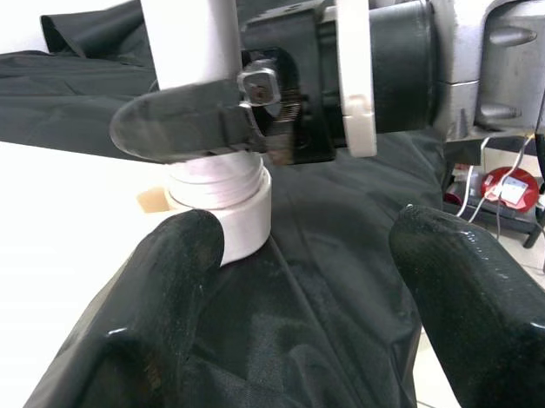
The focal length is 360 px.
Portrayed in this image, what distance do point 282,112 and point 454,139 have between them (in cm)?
5.9

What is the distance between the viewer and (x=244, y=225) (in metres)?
0.158

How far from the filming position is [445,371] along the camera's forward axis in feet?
0.239

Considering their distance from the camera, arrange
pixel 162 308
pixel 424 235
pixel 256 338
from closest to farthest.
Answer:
pixel 162 308 → pixel 424 235 → pixel 256 338

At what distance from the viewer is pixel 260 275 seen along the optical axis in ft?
0.528

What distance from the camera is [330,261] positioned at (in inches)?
6.77

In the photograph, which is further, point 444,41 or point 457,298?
point 444,41

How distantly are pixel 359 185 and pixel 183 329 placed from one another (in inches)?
6.97

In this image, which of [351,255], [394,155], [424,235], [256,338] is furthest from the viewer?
[394,155]

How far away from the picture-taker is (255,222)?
0.162 meters

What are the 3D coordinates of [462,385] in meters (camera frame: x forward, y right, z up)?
(0.067, 0.036, -0.035)

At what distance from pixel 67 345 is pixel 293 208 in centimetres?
15.7

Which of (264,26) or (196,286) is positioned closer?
(196,286)

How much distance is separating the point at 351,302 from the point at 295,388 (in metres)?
0.046

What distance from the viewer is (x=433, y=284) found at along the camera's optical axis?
3.01 inches

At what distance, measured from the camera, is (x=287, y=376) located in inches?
4.87

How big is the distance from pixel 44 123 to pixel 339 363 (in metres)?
0.302

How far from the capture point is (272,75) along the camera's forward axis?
106 mm

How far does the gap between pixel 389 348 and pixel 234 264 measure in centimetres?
7.5

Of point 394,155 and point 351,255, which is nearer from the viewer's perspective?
point 351,255

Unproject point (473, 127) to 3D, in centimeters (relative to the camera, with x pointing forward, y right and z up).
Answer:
(11.6, 6.7, 2.5)

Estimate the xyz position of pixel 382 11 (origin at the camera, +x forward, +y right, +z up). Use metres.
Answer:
(0.111, 0.035, 0.061)

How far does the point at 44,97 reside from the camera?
1.084 ft
